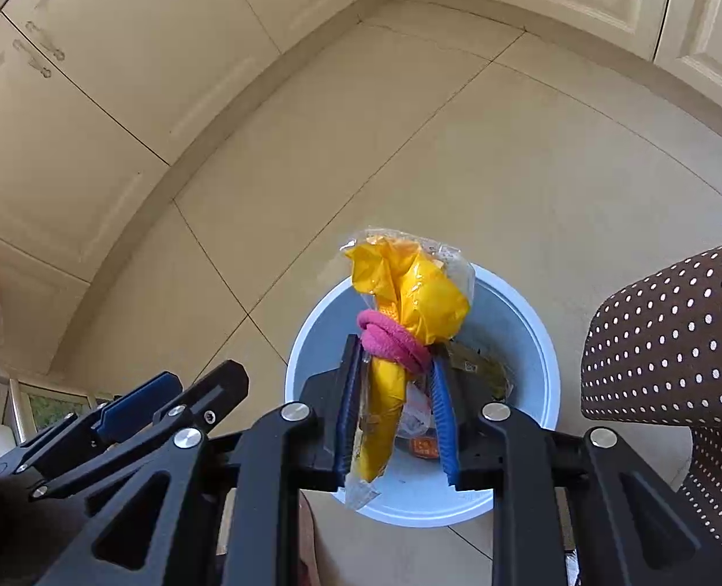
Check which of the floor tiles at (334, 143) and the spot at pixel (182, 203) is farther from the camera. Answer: spot at pixel (182, 203)
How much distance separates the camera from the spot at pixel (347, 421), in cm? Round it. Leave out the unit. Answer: 8
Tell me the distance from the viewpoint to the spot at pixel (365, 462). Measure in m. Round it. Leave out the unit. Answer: 0.11
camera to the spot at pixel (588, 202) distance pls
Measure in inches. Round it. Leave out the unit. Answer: 20
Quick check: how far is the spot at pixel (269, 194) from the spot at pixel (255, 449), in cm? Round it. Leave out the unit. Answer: 76
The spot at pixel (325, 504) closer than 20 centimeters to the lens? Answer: No
